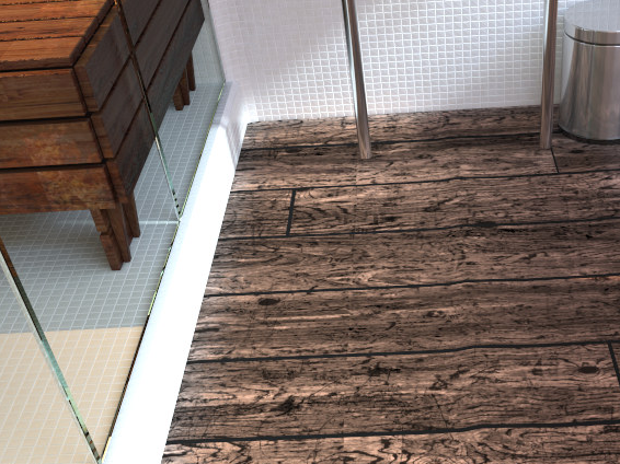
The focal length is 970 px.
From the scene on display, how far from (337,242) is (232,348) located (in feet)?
1.26

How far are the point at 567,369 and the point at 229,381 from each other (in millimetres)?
588

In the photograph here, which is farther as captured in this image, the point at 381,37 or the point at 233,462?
the point at 381,37

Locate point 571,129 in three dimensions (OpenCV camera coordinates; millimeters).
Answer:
(626, -246, 2314)

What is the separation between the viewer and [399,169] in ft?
7.51

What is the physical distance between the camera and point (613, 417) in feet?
4.94

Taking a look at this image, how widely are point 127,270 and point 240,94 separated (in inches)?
41.1

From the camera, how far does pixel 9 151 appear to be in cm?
118

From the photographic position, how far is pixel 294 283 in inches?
76.1

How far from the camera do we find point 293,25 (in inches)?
95.7

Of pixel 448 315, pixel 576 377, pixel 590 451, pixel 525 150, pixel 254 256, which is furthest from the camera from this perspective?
pixel 525 150

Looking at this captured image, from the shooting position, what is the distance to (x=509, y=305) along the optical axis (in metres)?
1.79

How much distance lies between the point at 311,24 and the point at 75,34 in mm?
1063

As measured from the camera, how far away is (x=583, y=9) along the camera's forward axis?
7.38 ft

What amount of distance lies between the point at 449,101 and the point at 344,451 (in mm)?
1245

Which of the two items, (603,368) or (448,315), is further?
(448,315)

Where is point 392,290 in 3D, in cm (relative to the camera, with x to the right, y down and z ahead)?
(16, 11, 187)

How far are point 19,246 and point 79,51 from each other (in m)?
0.39

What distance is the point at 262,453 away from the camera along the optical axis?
1.54m

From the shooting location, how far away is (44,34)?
1.33 metres

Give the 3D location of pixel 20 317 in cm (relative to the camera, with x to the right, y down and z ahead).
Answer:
(-33, 10, 115)

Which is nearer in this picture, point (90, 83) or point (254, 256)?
point (90, 83)

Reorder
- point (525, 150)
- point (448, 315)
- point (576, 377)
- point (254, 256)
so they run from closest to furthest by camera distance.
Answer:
1. point (576, 377)
2. point (448, 315)
3. point (254, 256)
4. point (525, 150)
